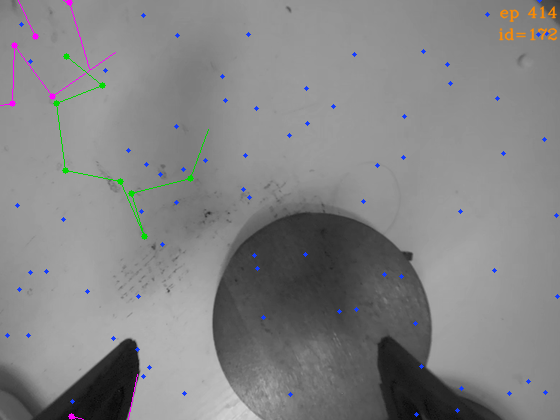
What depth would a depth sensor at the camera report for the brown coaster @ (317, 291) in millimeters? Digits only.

123

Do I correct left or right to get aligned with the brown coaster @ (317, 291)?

right

